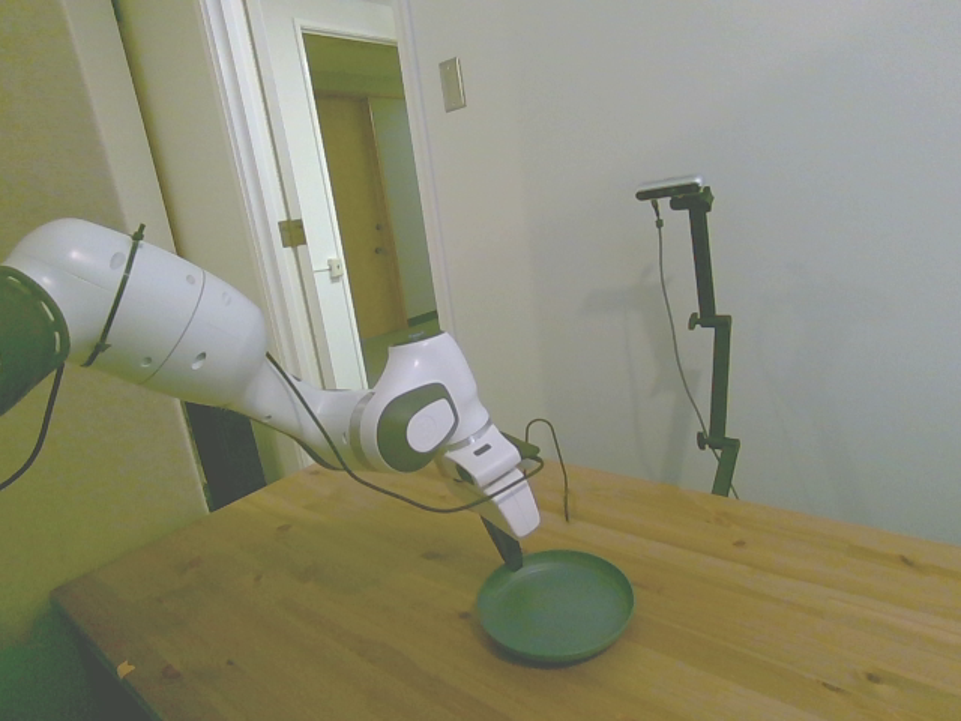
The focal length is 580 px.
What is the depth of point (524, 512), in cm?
67.4
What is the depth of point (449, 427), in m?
0.647
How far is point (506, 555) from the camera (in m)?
0.774
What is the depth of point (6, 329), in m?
0.342
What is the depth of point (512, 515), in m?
0.668
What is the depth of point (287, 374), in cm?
64.7
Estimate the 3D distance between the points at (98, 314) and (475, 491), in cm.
46.3
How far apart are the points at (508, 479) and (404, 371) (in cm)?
17.3
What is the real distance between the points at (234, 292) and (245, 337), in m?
0.042
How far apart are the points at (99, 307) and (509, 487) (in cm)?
43.7
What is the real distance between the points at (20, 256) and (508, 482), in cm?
48.9
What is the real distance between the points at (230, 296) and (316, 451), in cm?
25.4
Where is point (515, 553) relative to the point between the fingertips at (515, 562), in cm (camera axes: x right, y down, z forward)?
-0.1, -1.7, -1.6
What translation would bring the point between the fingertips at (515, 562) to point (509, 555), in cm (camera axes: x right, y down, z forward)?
-0.9, -1.7, -2.1
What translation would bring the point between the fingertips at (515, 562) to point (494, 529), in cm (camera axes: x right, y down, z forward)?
-2.9, -5.4, -3.2
